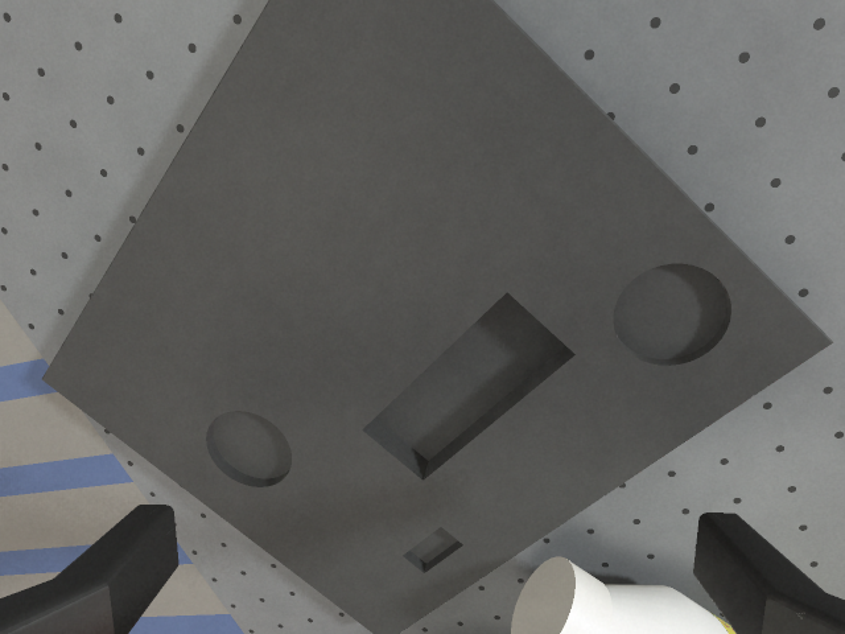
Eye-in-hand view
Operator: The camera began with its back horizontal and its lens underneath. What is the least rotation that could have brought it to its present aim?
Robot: Roughly 25 degrees
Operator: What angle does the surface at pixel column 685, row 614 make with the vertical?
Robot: Roughly 6 degrees
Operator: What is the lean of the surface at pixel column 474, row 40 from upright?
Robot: Roughly 90 degrees
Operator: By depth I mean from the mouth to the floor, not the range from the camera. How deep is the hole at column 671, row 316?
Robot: Roughly 4 mm
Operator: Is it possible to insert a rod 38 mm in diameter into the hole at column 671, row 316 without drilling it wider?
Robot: No
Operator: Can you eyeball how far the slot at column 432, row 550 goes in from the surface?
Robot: Roughly 4 mm
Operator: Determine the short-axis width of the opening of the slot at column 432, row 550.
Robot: Roughly 10 mm
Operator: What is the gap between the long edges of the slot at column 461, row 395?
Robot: Roughly 25 mm
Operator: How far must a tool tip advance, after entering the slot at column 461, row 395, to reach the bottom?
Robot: Roughly 10 mm
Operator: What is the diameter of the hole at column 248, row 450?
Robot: Roughly 29 mm
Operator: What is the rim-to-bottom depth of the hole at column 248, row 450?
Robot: Roughly 4 mm
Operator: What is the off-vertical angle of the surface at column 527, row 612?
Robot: Roughly 0 degrees
